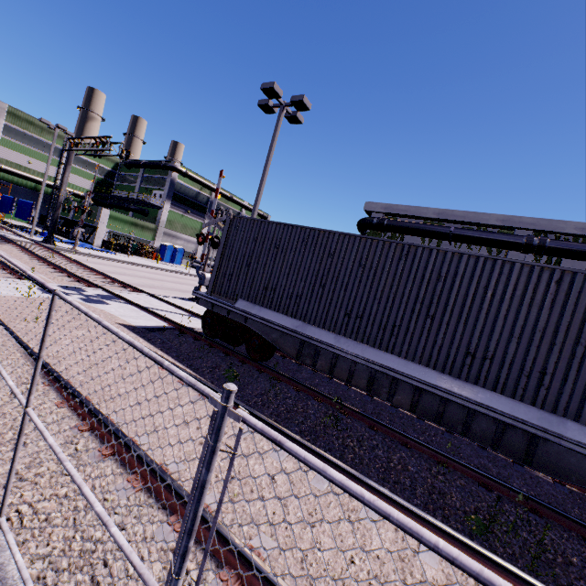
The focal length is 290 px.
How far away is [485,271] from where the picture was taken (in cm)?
550

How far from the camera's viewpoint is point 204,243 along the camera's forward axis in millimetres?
16719

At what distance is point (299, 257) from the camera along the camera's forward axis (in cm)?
764

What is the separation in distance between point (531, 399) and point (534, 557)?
2237mm

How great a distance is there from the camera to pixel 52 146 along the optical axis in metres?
25.4

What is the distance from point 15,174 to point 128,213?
1435 cm

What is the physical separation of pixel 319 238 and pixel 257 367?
3.89m

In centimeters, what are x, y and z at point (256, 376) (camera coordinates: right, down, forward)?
(-94, 218, 761)

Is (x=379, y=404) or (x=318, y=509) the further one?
(x=379, y=404)

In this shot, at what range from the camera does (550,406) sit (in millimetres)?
4828

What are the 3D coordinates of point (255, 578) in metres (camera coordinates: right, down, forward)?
(-0.33, 2.46, 2.52)

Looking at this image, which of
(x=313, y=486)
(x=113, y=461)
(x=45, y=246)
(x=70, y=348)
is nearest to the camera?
(x=113, y=461)

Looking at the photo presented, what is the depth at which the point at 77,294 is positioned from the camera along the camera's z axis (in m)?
10.8

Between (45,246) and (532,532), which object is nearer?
(532,532)

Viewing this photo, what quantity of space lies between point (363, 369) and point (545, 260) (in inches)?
768

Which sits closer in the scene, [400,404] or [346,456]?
[346,456]

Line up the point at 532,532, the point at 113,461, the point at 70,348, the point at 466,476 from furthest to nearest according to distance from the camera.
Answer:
the point at 70,348
the point at 466,476
the point at 532,532
the point at 113,461

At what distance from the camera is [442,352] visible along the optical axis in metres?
5.73

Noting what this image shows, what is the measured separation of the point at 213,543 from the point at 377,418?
517cm

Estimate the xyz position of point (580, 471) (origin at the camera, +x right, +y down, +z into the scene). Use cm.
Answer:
(441, 273, 449)

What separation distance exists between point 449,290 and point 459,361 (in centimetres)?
136

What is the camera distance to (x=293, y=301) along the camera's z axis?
7.64 m

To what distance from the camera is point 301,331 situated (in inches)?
282
